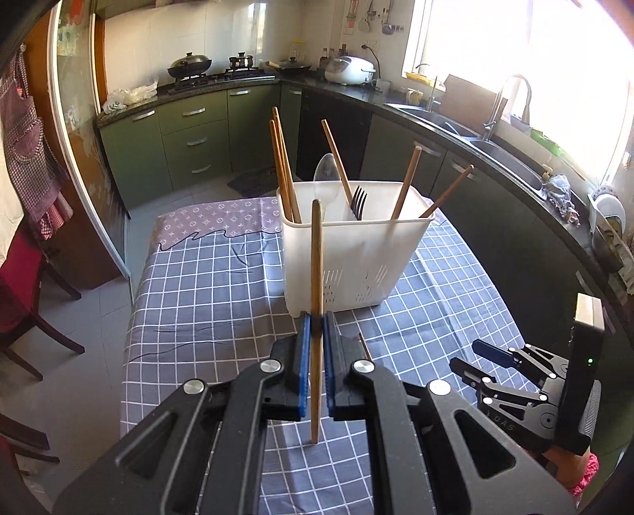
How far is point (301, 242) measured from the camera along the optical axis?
197mm

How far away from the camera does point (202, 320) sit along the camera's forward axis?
28.7 cm

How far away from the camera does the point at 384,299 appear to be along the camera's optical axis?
0.316 m

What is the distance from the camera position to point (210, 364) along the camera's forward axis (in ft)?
0.824

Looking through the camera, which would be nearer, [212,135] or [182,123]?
[182,123]

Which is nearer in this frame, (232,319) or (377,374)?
(377,374)

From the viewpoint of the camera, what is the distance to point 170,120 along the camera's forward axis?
1153 mm

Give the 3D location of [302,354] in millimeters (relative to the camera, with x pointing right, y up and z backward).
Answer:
(-5, -36, -88)

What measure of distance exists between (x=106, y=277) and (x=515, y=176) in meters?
1.992

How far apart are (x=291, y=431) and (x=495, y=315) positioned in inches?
14.29

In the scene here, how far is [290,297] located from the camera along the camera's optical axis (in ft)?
0.876

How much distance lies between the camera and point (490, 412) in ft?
0.402

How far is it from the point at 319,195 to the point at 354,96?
3.623 ft

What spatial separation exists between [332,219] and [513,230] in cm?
76.1

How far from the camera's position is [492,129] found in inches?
33.49

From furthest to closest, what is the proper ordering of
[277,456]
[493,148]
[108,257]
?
[108,257] → [493,148] → [277,456]

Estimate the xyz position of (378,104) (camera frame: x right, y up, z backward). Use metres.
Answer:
(0.291, 0.707, -0.926)

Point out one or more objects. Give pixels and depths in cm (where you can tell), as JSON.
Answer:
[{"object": "clear plastic spoon", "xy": [326, 178]}, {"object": "black fork", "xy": [359, 202], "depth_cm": 22.6}, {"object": "white slotted plastic utensil caddy", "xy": [352, 257], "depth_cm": 22.7}]
